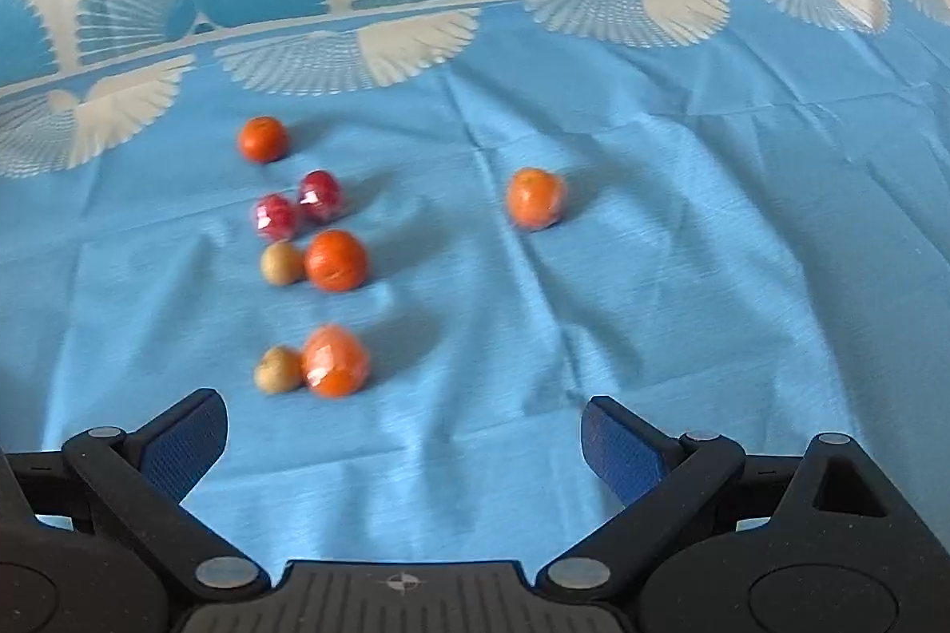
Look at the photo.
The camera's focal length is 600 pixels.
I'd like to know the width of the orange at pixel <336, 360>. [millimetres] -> approximately 37 mm
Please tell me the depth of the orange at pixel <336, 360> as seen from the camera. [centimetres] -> approximately 30 cm
